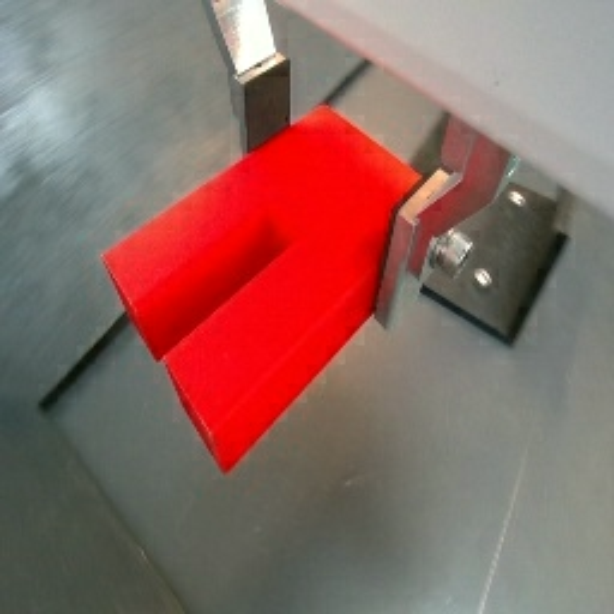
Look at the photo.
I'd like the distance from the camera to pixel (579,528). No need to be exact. 8 inches
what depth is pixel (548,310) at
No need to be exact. 10 inches
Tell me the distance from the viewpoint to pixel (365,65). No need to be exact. 17 inches
